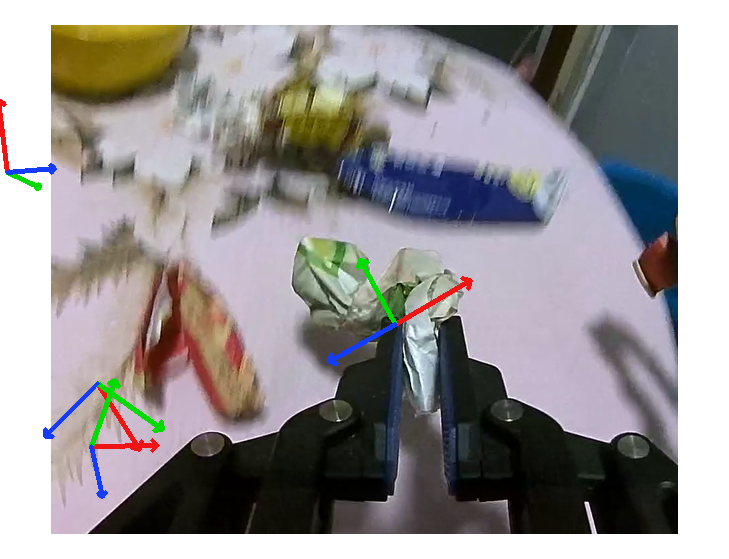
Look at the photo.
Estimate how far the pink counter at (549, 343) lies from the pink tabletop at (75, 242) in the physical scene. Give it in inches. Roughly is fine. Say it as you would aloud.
nine inches
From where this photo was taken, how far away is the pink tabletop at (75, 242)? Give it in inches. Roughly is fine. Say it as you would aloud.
six inches
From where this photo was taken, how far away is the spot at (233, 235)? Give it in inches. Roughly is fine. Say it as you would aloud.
seven inches
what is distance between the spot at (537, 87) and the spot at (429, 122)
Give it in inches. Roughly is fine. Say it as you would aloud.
thirty-five inches
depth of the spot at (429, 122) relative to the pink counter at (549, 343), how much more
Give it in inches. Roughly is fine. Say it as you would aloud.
four inches
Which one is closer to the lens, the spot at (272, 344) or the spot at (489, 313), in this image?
the spot at (272, 344)
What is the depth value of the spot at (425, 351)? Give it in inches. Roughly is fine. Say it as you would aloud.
four inches
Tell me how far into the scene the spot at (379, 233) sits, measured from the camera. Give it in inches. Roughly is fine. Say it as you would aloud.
eight inches
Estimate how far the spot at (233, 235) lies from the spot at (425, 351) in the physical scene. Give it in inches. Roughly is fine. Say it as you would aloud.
five inches
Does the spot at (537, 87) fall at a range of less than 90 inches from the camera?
yes
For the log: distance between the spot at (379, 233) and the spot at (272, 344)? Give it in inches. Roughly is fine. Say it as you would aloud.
three inches
